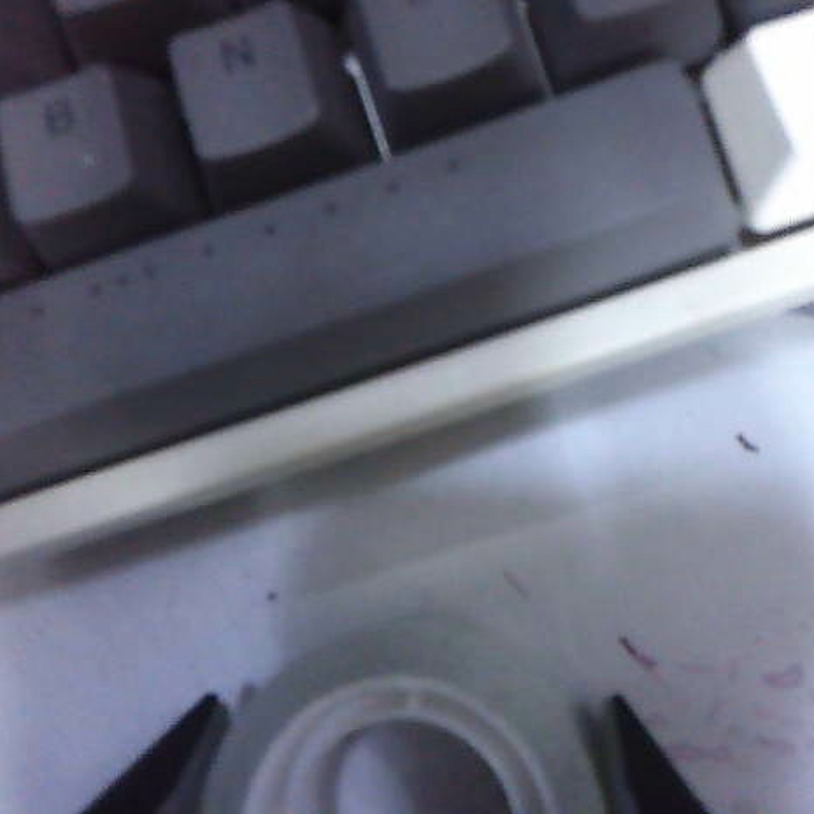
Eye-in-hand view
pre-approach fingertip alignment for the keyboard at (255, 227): Left: 1.3 centimetres; up: 5.7 centimetres
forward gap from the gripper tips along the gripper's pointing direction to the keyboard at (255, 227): 0.9 centimetres
